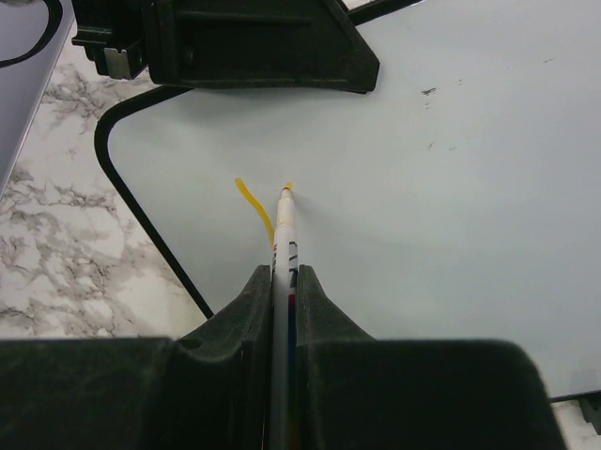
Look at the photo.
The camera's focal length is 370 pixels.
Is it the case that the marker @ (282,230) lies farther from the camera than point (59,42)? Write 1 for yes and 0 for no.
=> 0
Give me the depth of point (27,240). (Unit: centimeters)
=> Point (27,240) has a depth from the camera of 46 cm.
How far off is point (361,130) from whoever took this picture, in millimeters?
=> Point (361,130) appears at a camera distance of 168 mm.
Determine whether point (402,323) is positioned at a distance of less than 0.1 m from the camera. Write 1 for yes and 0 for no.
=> 0
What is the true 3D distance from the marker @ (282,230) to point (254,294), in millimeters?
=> A straight line from the marker @ (282,230) to point (254,294) would be 50 mm long.
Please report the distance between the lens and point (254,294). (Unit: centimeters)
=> From the viewpoint of this photo, point (254,294) is 11 cm away.
